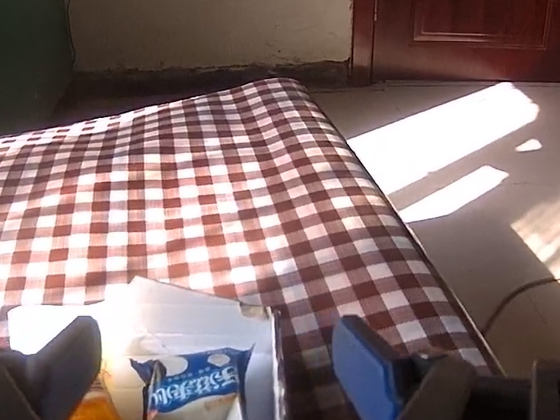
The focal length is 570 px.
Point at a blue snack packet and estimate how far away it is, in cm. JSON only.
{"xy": [191, 392], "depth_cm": 26.7}
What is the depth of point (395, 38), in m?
1.680
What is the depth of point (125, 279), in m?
0.396
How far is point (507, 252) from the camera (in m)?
1.039
